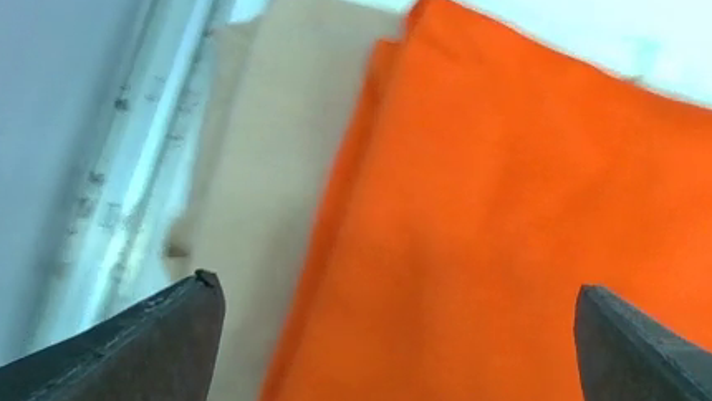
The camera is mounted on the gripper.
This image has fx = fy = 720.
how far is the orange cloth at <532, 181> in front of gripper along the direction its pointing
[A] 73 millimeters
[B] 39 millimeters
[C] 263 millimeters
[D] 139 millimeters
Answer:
[D] 139 millimeters
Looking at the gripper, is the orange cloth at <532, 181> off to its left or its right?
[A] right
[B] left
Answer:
[A] right
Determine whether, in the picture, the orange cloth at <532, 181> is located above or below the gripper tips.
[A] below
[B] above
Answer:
[B] above
